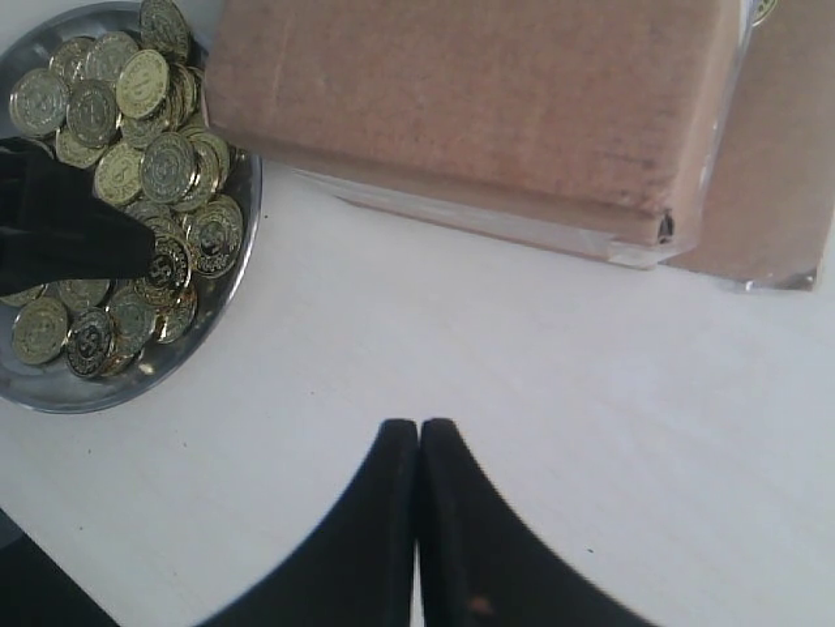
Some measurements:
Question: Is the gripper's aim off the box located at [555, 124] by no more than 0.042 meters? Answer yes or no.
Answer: No

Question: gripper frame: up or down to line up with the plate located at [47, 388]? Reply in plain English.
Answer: To aim directly at the plate located at [47, 388], the end effector must shift, in its own frame, down.

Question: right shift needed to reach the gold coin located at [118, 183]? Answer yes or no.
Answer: No

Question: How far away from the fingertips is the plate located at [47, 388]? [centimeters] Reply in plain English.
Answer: The gap between the jaw tips and the plate located at [47, 388] is about 26.3 centimeters.

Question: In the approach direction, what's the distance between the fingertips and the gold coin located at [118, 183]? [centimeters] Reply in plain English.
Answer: The axial distance from the jaws to the gold coin located at [118, 183] is 21.8 centimeters.

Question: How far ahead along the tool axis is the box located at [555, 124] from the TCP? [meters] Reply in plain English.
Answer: Looking down the gripper's axis, the fingertips are behind the box located at [555, 124] by 0.053 meters.

